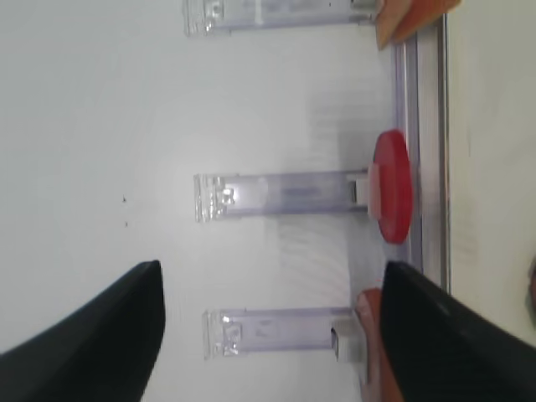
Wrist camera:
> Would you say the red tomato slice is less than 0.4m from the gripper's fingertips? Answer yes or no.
yes
